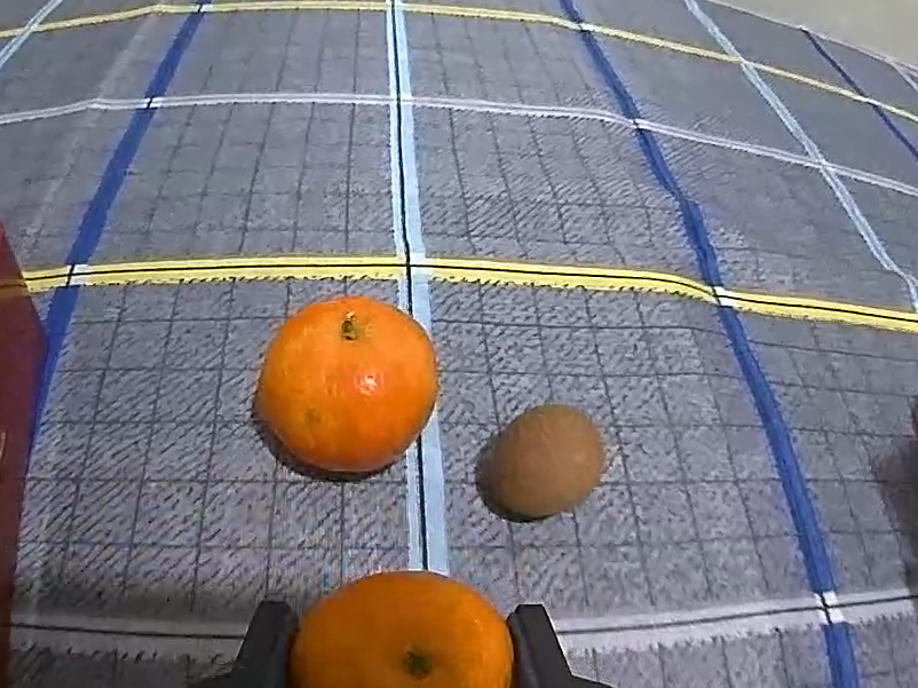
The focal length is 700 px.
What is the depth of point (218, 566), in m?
0.151
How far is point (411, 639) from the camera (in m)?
0.100
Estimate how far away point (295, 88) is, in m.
0.265
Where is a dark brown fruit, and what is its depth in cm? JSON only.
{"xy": [544, 461], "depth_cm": 15.0}
